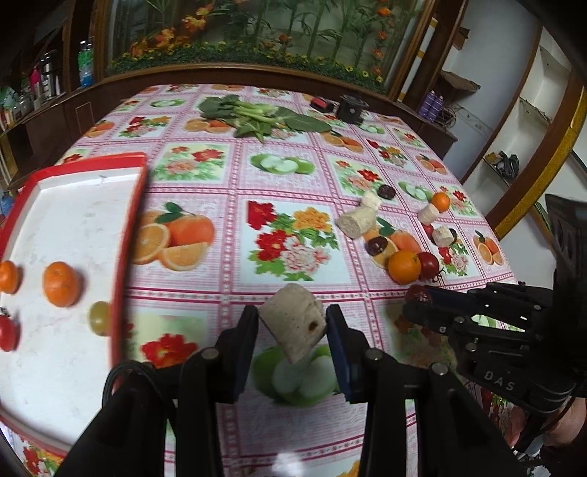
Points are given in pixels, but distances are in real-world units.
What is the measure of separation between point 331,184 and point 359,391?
257 mm

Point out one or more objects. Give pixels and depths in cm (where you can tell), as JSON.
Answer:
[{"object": "green grape", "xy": [100, 317]}, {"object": "beige yam chunk", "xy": [294, 321], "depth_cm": 10.0}, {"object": "red tray", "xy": [127, 228], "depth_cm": 14.6}, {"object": "tomato", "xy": [7, 332]}]

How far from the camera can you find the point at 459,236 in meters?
0.299

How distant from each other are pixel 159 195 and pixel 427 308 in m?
0.270

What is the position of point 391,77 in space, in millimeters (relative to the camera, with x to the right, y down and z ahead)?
(640, -1114, 1002)

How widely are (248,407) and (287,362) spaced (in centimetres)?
4.4

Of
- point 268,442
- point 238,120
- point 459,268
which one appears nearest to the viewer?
point 268,442

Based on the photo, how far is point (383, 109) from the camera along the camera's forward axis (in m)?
1.121

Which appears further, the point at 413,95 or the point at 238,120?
the point at 413,95

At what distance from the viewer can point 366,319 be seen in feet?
0.593

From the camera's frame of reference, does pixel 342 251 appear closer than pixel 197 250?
No

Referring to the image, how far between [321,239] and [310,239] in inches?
0.48

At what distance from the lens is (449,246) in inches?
10.91

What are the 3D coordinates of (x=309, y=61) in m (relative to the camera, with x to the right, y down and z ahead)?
(0.105, -1.068, 0.915)

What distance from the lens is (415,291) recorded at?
15.8cm

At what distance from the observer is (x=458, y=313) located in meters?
0.115

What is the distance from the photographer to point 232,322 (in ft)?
0.510

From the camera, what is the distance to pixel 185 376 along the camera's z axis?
0.206 ft
